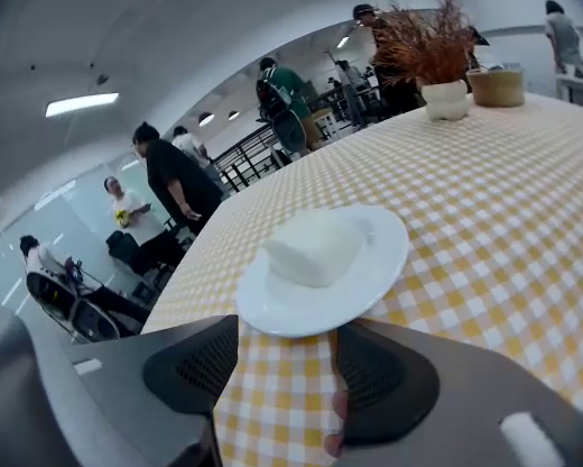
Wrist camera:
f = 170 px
<question>Give the depth of pixel (202, 94) relative to the camera.
(A) 1019.3 cm (B) 233.3 cm (C) 487.7 cm</question>
<answer>B</answer>
<question>Which has more distance from the camera: pixel (168, 312) or pixel (304, 239)?
(A) pixel (304, 239) (B) pixel (168, 312)</question>
<answer>B</answer>
<question>Check whether pixel (318, 283) lies at a greater depth than pixel (358, 106).
(A) Yes (B) No</question>
<answer>B</answer>
